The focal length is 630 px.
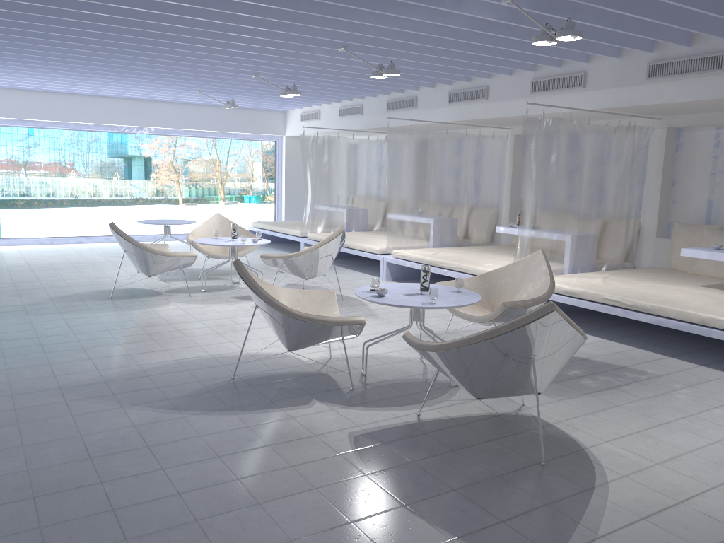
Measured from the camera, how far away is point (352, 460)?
2.86 metres

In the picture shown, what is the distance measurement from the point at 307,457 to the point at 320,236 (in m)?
6.37

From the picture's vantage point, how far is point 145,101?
1073 centimetres

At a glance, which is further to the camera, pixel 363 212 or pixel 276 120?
pixel 276 120

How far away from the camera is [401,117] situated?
8967 mm

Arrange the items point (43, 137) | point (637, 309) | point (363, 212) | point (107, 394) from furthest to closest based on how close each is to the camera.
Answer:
point (43, 137), point (363, 212), point (637, 309), point (107, 394)

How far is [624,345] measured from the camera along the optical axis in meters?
5.02

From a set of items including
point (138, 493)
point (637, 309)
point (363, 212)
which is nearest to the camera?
point (138, 493)

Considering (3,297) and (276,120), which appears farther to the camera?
(276,120)

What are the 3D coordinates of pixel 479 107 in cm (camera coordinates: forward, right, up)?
(762, 142, 200)

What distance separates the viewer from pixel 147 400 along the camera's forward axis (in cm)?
353

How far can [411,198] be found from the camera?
781 cm

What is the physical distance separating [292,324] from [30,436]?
4.67 feet

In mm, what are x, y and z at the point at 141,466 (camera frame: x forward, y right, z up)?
(2743, -966, -855)

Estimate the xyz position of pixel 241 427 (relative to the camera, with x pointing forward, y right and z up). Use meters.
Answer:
(3.20, -0.62, -0.80)

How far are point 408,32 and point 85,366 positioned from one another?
3.77 m

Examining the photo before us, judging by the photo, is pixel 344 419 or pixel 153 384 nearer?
pixel 344 419

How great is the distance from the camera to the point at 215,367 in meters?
4.16

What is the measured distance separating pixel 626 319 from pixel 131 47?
5523mm

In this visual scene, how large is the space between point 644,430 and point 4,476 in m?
3.07

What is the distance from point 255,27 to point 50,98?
638 cm

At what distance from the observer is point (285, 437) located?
309 centimetres

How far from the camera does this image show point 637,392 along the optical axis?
3.91 metres
